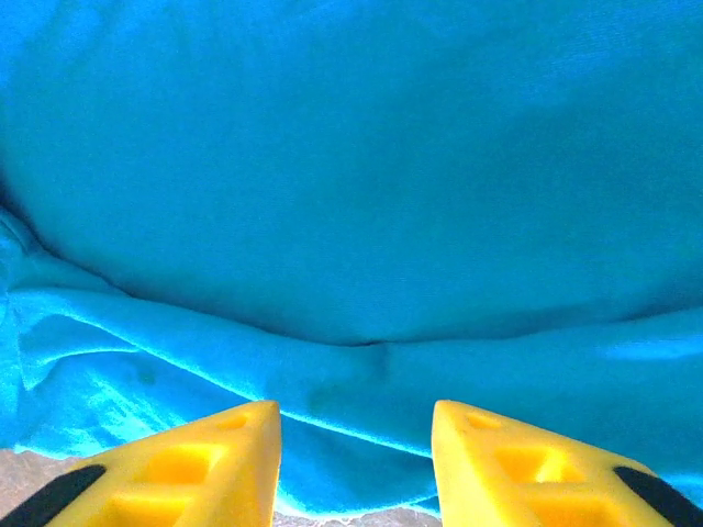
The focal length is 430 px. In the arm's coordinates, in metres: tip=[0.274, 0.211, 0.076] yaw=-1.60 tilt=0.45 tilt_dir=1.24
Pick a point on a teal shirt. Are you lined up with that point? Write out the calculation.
Teal shirt: pixel (352, 220)
Where the gripper would land: (429, 315)
Offset right in the image: about -0.028 m
Offset up in the image: about 0.029 m
Image right, in the arm's axes = (cos(yaw), sin(yaw)) = (cos(-1.60), sin(-1.60)) = (-0.029, -1.000)
Image up, in the arm's axes = (-sin(yaw), cos(yaw)) = (1.000, -0.029)
Move = offset right * image right + offset up * image up = -0.028 * (-0.029, -1.000) + 0.029 * (1.000, -0.029) = (0.030, 0.027) m
Goal = tip + move = (0.274, 0.211) + (0.030, 0.027) = (0.304, 0.238) m
Distance to move = sqrt(0.030^2 + 0.027^2) = 0.040 m
Lined up (within 0.02 m)? 0.040 >= 0.02, so no
